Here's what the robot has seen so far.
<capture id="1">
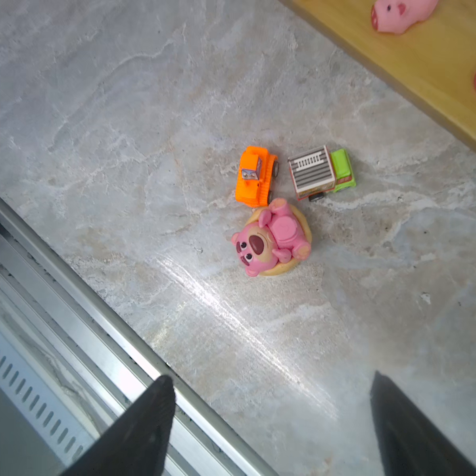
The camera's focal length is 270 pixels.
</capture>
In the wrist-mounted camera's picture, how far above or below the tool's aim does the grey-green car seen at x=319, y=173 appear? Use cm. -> up by 4.0cm
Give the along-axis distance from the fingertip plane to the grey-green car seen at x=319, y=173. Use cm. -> 12.8cm
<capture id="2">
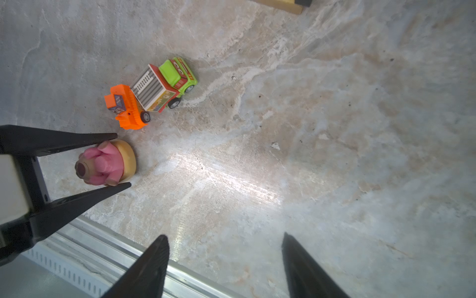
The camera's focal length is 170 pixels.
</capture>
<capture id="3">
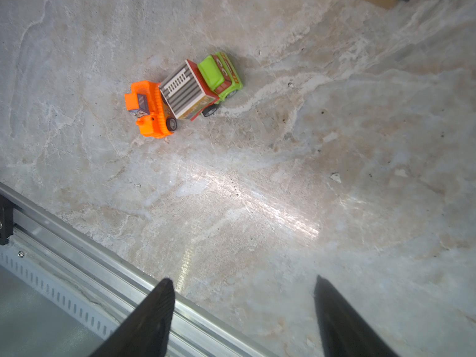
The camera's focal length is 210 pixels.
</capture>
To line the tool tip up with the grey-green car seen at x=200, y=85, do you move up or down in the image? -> up
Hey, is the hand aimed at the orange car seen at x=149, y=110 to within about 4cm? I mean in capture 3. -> nope
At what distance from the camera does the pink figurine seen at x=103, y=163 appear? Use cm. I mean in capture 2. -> 17.3cm
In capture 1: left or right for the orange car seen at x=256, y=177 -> left
